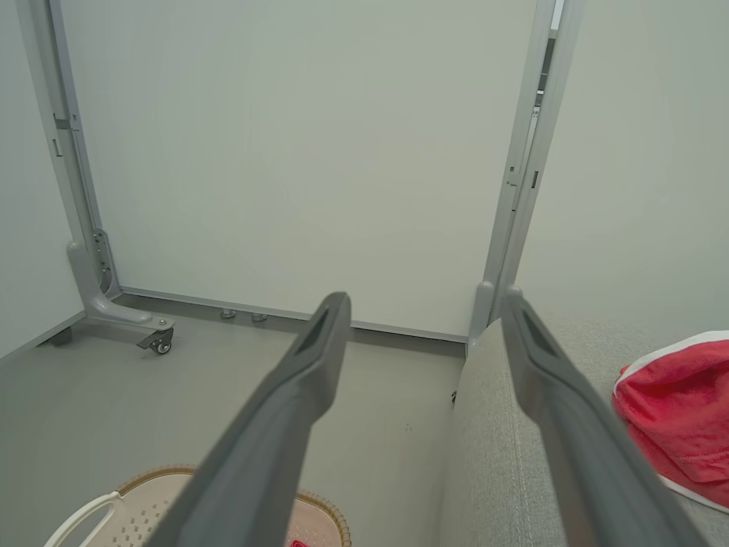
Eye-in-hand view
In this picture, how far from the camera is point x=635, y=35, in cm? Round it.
61 centimeters
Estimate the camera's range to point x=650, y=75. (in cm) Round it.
63 centimeters
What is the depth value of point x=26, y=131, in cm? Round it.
76 centimeters
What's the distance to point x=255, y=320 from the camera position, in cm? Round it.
110 centimeters
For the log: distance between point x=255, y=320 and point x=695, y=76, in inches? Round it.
45 inches
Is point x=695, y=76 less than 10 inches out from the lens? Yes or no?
no
